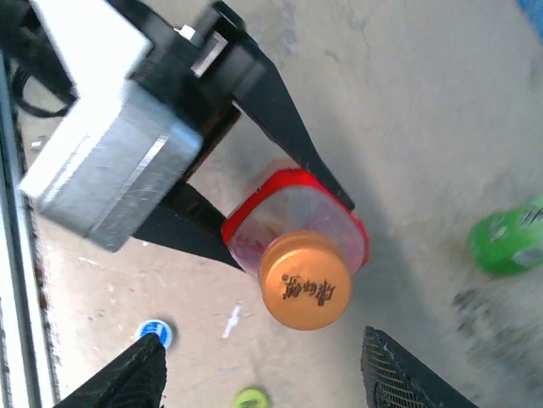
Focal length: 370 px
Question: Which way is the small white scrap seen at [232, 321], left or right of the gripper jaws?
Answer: For the small white scrap seen at [232, 321], it's left.

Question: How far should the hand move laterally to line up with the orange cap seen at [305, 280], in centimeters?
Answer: 1.3 centimeters right, approximately.

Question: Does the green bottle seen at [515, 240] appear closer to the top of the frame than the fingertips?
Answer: Yes.

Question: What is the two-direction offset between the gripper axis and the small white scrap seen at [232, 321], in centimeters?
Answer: The alignment correction needed for the small white scrap seen at [232, 321] in the gripper's frame is 2.8 centimeters left and 16.5 centimeters down.

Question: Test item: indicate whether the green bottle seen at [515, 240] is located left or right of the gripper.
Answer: It's right for the green bottle seen at [515, 240].

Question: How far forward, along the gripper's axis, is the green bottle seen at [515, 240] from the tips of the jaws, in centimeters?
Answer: Estimated 23.1 centimeters.

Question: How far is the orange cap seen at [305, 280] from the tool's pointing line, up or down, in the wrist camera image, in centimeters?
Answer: 0.4 centimeters up relative to the gripper axis.

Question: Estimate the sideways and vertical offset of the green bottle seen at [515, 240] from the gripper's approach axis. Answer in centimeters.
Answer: Aligning the claw with the green bottle seen at [515, 240] in the end effector's frame takes 23.6 centimeters right and 9.9 centimeters down.

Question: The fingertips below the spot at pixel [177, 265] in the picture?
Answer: Yes.

